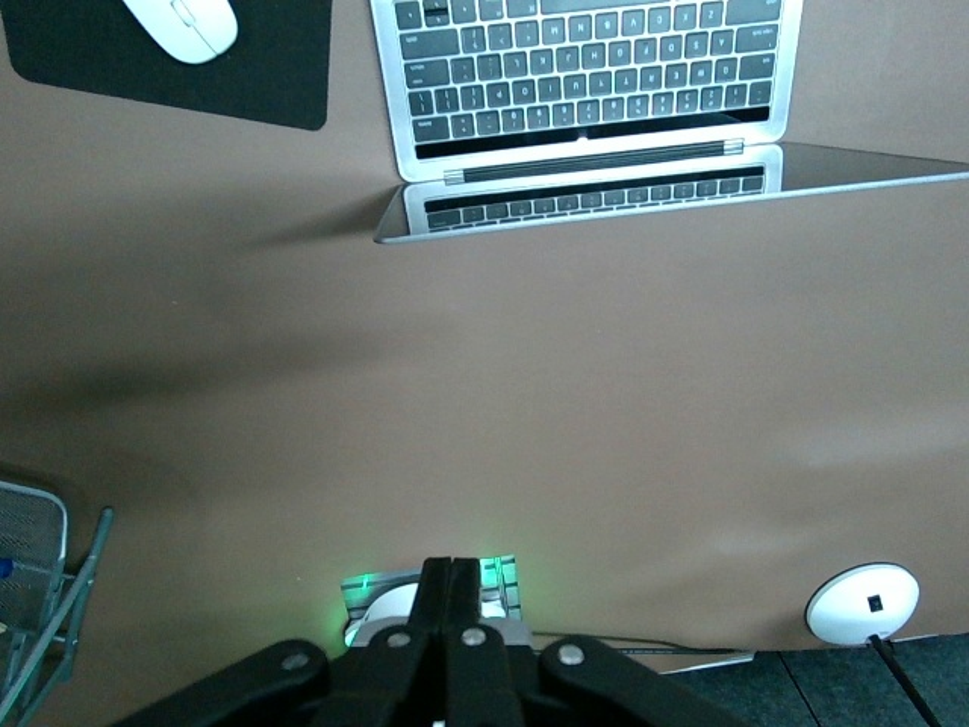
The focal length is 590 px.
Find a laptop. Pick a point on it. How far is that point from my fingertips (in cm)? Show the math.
Where the fingertips would meet: at (452, 592), depth ≈ 16.4 cm
Laptop: at (539, 112), depth ≈ 43.4 cm
Forward = object depth - fingertip depth = 43.4 - 16.4 = 27.0 cm
Right of the fingertips ≈ 4.8 cm
Down from the fingertips ≈ -25.3 cm
Straight-line distance = √(forward² + right² + down²) = √(27.0² + 4.8² + (-25.3)²) = 37.3 cm
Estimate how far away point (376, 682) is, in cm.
9.9
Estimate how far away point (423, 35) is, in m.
0.403
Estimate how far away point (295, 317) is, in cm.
49.9
